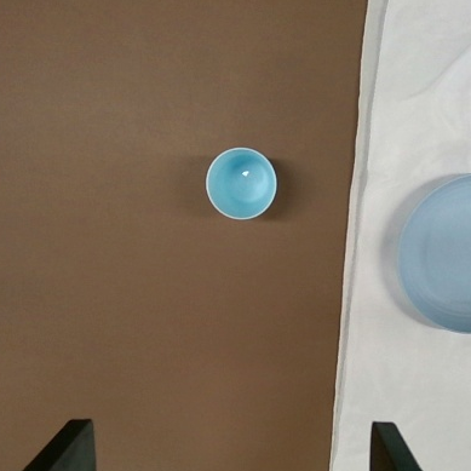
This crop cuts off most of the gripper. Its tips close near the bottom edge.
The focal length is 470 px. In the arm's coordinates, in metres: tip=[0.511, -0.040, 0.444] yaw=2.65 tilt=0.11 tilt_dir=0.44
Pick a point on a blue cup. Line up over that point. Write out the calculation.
Blue cup: at (241, 183)
Spot straight below the gripper: (277, 257)
Offset right in the picture ~ -0.043 m
Offset up in the picture ~ 0.095 m
Picture right, in the arm's axes = (cos(yaw), sin(yaw)) = (cos(2.65), sin(2.65)) = (-0.882, 0.472)
Picture up, in the arm's axes = (-sin(yaw), cos(yaw)) = (-0.472, -0.882)
Move = offset right * picture right + offset up * picture up = -0.043 * (-0.882, 0.472) + 0.095 * (-0.472, -0.882) = (-0.007, -0.104) m
Target = tip + move = (0.511, -0.040) + (-0.007, -0.104) = (0.504, -0.144) m
Length of the move = sqrt((-0.007)**2 + (-0.104)**2) = 0.104 m
Lined up before the move (within 0.02 m)? 0.104 >= 0.02, so no
